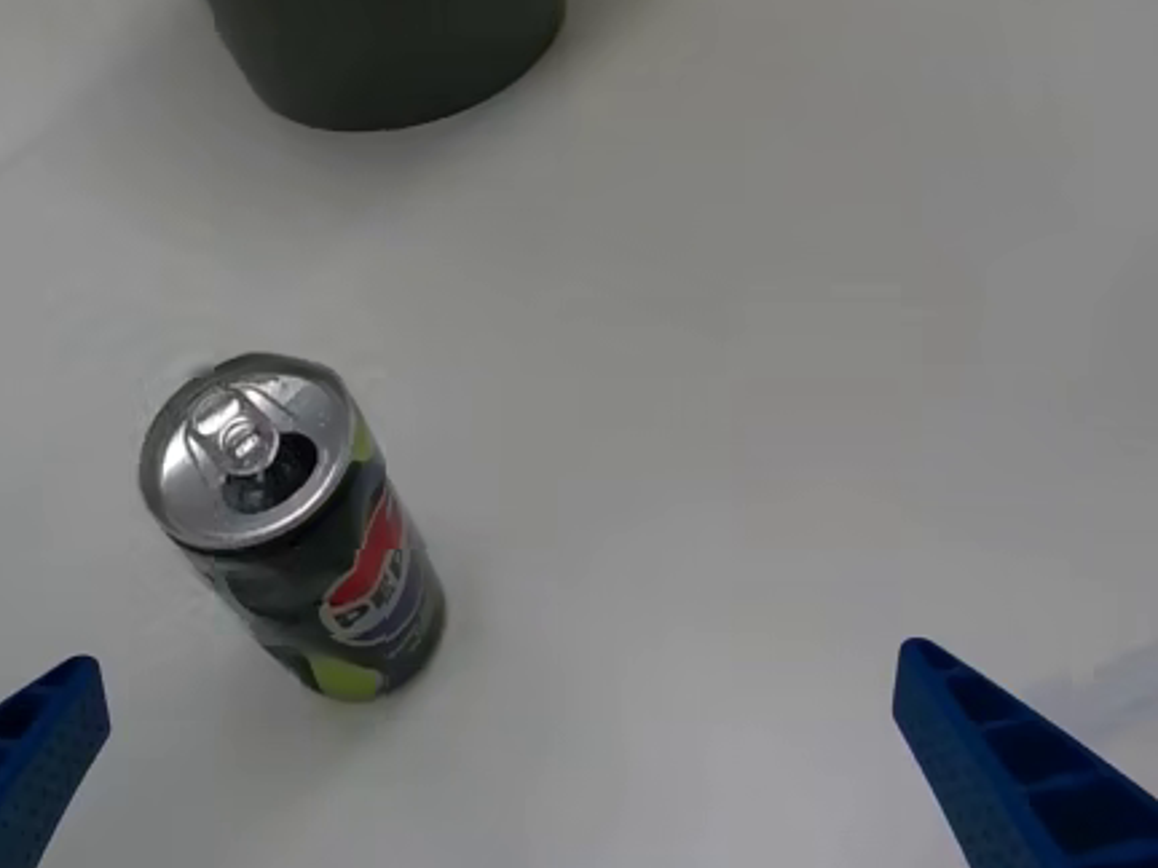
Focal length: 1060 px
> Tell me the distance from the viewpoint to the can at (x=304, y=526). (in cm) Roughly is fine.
23 centimetres.
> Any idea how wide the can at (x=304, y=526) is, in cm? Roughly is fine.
5 centimetres.
